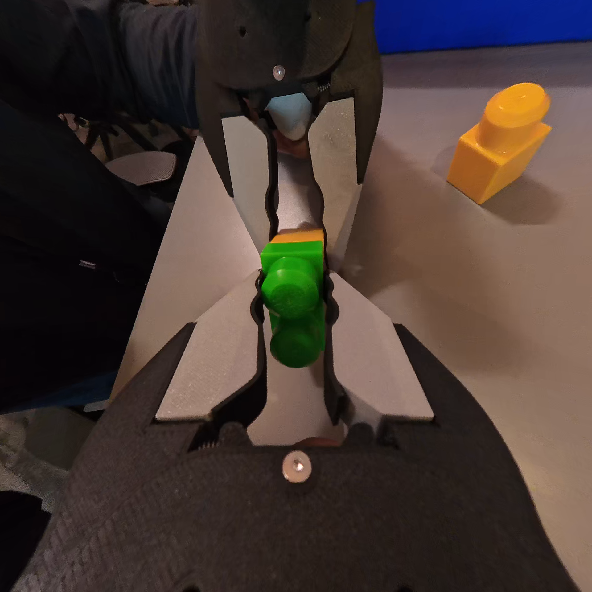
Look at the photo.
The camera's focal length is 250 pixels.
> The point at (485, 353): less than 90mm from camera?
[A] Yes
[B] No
[B] No
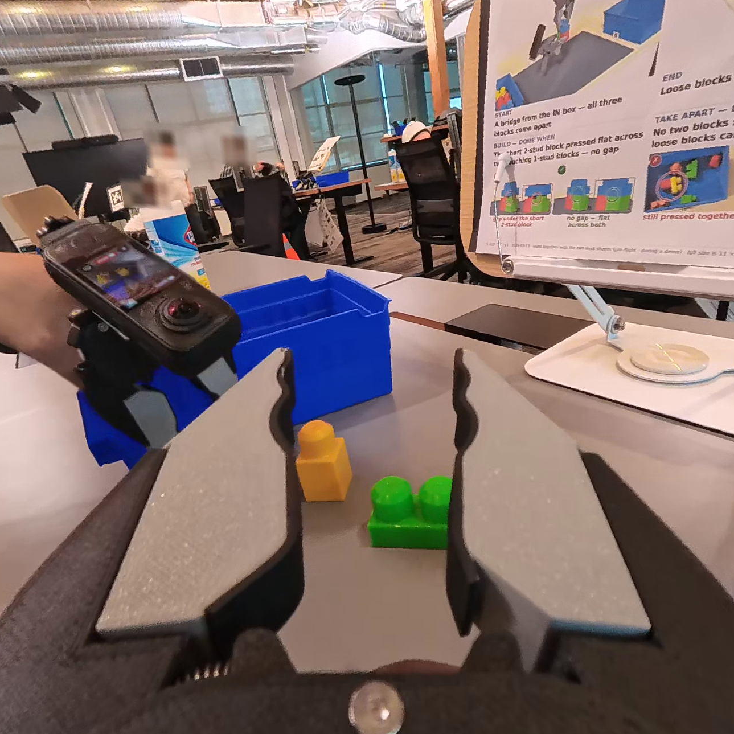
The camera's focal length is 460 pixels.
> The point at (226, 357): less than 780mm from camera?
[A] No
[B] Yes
[B] Yes
